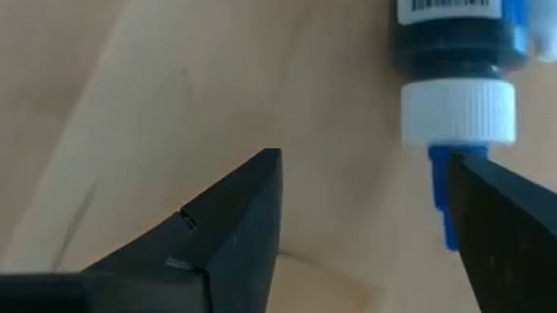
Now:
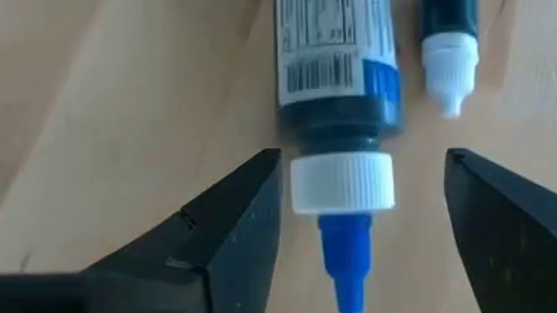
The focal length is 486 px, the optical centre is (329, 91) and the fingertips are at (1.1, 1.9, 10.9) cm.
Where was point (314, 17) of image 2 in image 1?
out of view
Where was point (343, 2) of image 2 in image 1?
out of view
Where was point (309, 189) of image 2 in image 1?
[422, 117]
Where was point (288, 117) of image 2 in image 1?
[406, 38]
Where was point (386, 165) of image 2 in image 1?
[508, 95]
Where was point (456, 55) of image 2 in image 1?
out of view
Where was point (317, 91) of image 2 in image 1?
[447, 9]
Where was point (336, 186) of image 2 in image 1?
[452, 114]
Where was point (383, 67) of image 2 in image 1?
out of view
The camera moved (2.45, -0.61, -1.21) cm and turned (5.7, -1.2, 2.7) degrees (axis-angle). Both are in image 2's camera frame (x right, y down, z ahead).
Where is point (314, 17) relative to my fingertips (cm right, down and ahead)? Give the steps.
Same point in image 1: out of view, so can't triangulate
Estimated depth ≈ 12.4 cm
Right of the camera = (x - centre x) × depth / focal length = (314 - 329) × 12.4 / 486 = -0.4 cm
Down from the camera = (y - centre y) × depth / focal length = (17 - 91) × 12.4 / 486 = -1.9 cm
From the fingertips = (right, down, depth) - fingertips = (-0.4, -1.9, 12.4) - (1.1, 1.9, 10.9) = (-1.5, -3.8, 1.5) cm
Between the fingers? no
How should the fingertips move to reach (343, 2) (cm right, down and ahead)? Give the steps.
Same point in image 1: out of view, so can't triangulate
Estimated depth ≈ 12.4 cm
Right of the camera = (x - centre x) × depth / focal length = (343 - 329) × 12.4 / 486 = 0.4 cm
Down from the camera = (y - centre y) × depth / focal length = (2 - 91) × 12.4 / 486 = -2.3 cm
From the fingertips = (right, down, depth) - fingertips = (0.4, -2.3, 12.4) - (1.1, 1.9, 10.9) = (-0.7, -4.2, 1.5) cm
Between the fingers? no
